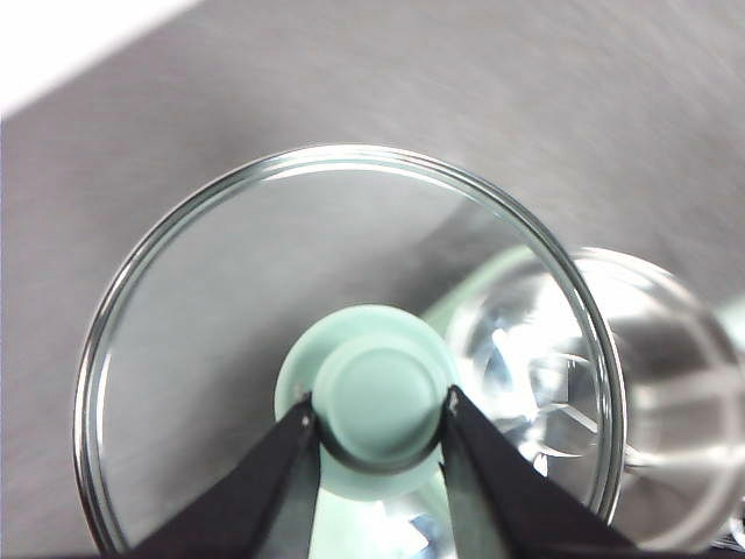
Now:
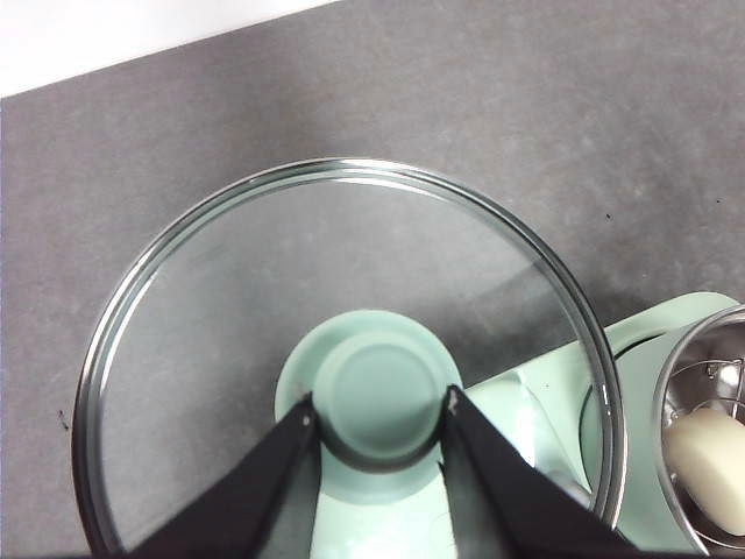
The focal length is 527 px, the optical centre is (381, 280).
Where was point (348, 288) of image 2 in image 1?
[180, 341]
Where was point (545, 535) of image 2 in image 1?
on the gripper
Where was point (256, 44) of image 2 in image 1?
[32, 117]
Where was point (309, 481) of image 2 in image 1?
on the gripper
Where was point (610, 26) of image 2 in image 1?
out of view
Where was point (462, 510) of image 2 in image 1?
on the gripper
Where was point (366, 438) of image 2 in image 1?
moved
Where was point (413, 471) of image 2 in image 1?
moved
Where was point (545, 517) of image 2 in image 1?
on the gripper
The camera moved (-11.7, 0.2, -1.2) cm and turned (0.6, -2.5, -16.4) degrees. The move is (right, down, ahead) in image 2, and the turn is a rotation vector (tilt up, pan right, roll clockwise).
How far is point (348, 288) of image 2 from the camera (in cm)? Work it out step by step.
Same point in image 1: (180, 341)
Lens distortion: small
Without the rotation = (180, 341) rotated by (-0.6, 2.5, 16.4) degrees = (196, 290)
Parallax in x = 196 - 348 = -152 px
Pixels from centre = 196 - 381 = -185 px
Depth = (focal length * move right - pixels from centre * move ahead) / parallax = (527 * (-11.7) - (-185) * (-1.2)) / (-152) = (-6165.9 - 222) / (-152) = -6387.9 / (-152) = 42.0 cm
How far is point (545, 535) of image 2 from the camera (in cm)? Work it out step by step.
Same point in image 1: it moves with the camera, so can't triangulate
Depth ~ 6.9 cm
